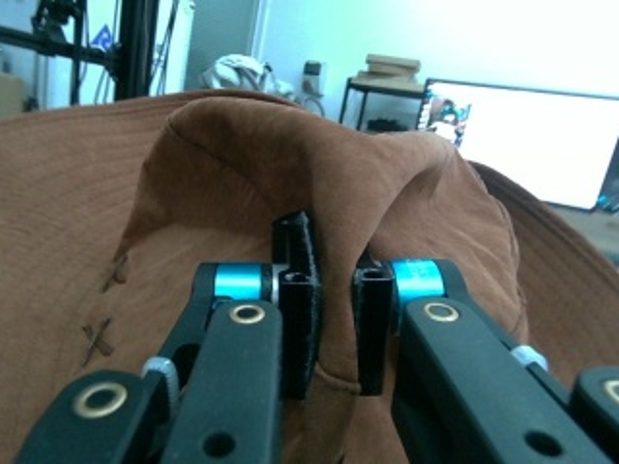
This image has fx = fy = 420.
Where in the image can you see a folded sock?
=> no folded sock in this image
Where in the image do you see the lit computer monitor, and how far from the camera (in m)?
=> (529, 142), 1.50 metres
